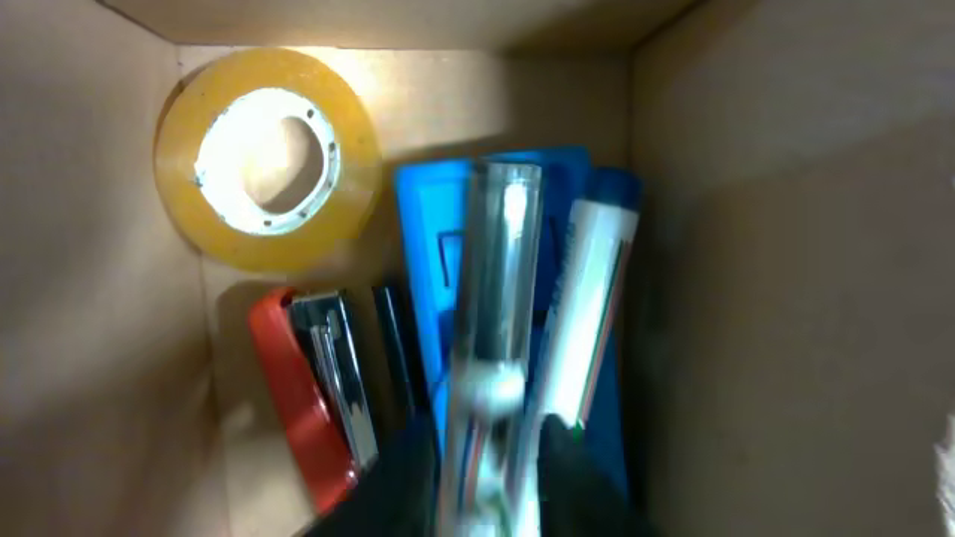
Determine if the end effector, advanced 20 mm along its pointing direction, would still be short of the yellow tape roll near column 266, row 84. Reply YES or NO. YES
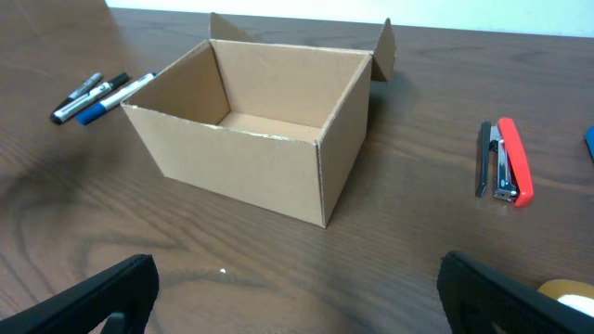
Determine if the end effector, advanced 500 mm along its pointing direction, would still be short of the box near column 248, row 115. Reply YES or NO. NO
